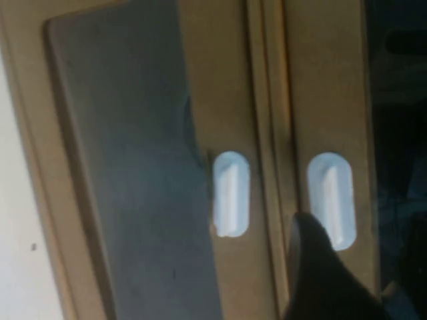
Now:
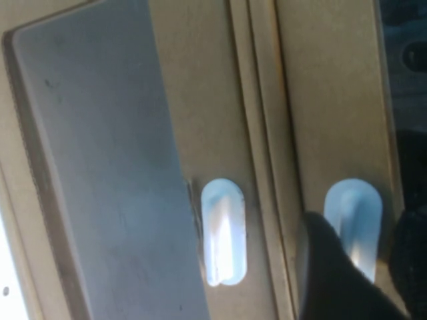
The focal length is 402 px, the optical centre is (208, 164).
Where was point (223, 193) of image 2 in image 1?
[232, 162]
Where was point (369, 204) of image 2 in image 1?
[348, 171]
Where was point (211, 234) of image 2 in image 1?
[221, 195]
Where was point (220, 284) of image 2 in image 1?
[226, 236]
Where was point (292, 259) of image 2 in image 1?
[285, 215]
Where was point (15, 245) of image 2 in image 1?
[41, 207]
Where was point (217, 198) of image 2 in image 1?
[227, 166]
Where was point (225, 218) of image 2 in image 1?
[233, 182]
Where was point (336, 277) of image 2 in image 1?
on the gripper
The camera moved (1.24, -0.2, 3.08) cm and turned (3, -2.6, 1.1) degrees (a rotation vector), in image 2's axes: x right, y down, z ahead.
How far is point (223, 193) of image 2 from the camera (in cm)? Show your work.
Match in image 1: (232, 162)
Lens distortion: small
Corrected for the turn = (232, 162) rotated by (-3, 2.6, -1.1) degrees = (251, 182)
Disparity in x = 251 − 223 = 28 px
Pixels from centre = 251 − 208 = 43 px
Depth = (focal length × move right − pixels from centre × move ahead) / disparity = (402 × 1.24 − 43 × 3.08) / 28 = (498.48 − 132.44) / 28 = 366.04 / 28 = 13.1 cm
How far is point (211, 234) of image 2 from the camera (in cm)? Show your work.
Match in image 1: (221, 195)
Lens distortion: small
Corrected for the turn = (221, 195) rotated by (-3, 2.6, -1.1) degrees = (240, 216)
Disparity in x = 240 − 211 = 29 px
Pixels from centre = 240 − 208 = 32 px
Depth = (focal length × move right − pixels from centre × move ahead) / disparity = (402 × 1.24 − 32 × 3.08) / 29 = (498.48 − 98.56) / 29 = 399.92 / 29 = 13.8 cm
